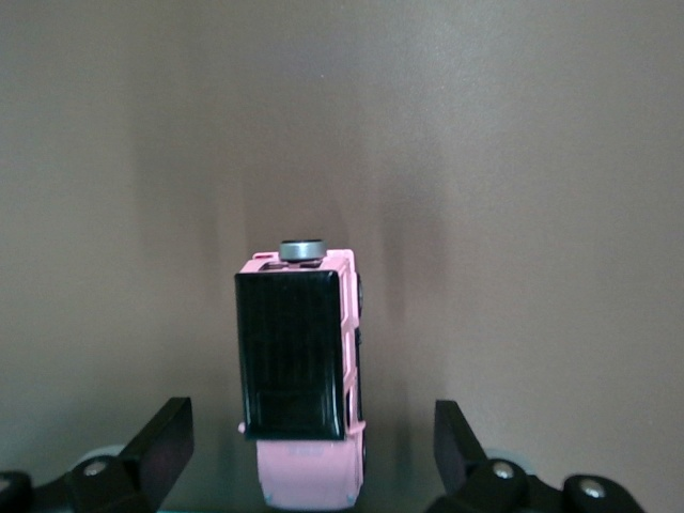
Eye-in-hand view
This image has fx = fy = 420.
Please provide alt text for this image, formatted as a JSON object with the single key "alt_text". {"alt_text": "A pink toy vehicle with a black roof on a plain greyish-brown surface, with two black gripper fingers at the lower edge."}
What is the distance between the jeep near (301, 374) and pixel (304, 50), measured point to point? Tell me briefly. It's about 5.5 inches.
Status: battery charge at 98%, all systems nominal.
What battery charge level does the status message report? 98%
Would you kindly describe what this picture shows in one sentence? The picture shows a pink toy vehicle with a black roof and a spare wheel at one end, resting on a plain, slightly reflective surface between two black gripper fingers.
